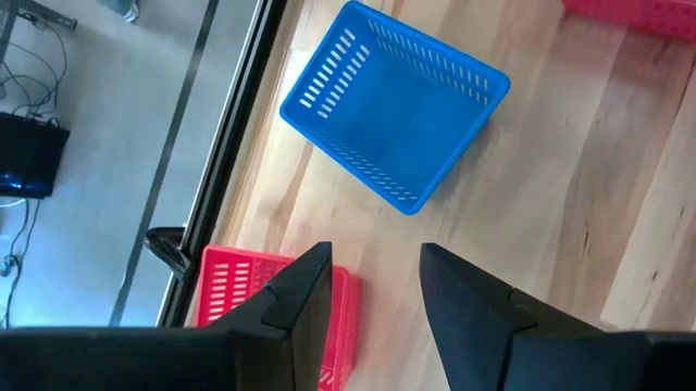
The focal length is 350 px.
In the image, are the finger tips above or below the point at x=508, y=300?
Above
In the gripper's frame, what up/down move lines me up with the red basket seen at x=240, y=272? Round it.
13cm down
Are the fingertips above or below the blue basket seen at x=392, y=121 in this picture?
Below
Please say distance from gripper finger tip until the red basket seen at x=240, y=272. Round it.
About 28cm
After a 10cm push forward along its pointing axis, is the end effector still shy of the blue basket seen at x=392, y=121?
Yes
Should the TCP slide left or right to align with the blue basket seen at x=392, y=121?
Right
